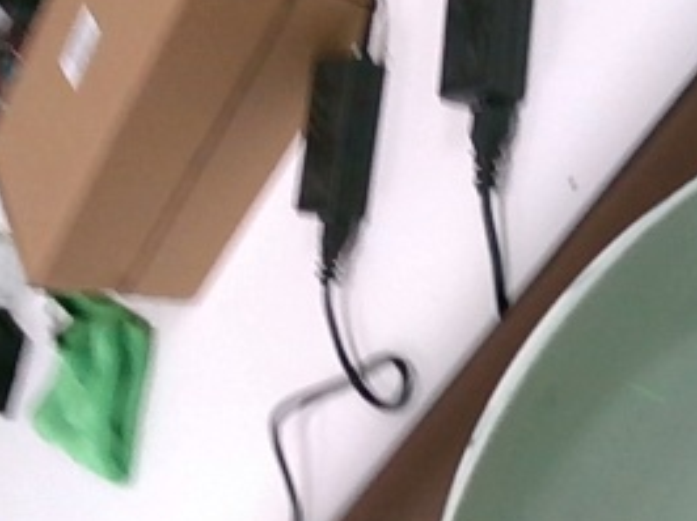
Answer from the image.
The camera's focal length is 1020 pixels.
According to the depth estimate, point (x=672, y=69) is 491 mm from the camera.
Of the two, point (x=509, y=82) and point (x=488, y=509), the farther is point (x=509, y=82).
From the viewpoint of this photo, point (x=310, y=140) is 668 mm away.
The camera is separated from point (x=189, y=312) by 816 mm.
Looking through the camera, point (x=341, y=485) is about 654 mm away.
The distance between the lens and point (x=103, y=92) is 670 mm.
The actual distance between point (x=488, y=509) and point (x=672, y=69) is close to 397 mm.
